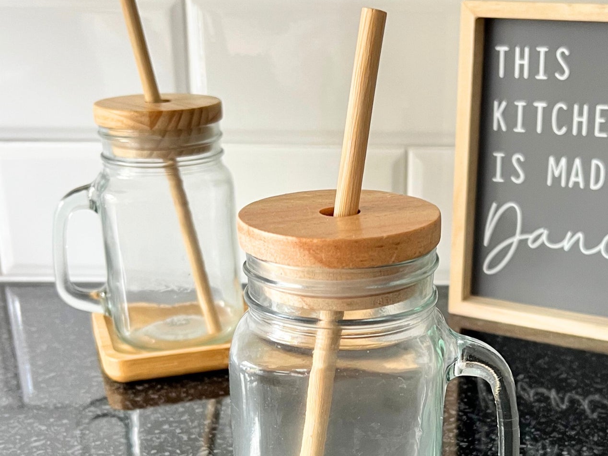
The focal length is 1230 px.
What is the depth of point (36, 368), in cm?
67.7
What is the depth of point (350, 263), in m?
0.430
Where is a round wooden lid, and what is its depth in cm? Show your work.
Pixel: (339, 236)
Edge pixels: (239, 230), (438, 229)
Apparent size = sqrt((438 - 239)^2 + (230 - 229)^2) = 199 px
Actual size: about 7.1 cm
Distance = focal length * actual size / apparent size = 1230 * 7.1 / 199 = 43.9 cm
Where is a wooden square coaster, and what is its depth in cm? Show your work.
Pixel: (151, 361)
Edge pixels: (97, 349), (227, 366)
Apparent size = sqrt((227 - 97)^2 + (366 - 349)^2) = 131 px
Actual size: about 6.9 cm
Distance = focal length * actual size / apparent size = 1230 * 6.9 / 131 = 64.8 cm
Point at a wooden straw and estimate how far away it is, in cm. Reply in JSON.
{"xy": [330, 320], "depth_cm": 45.2}
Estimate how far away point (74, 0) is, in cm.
72.1
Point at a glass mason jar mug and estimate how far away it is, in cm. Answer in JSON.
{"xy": [360, 430], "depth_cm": 49.2}
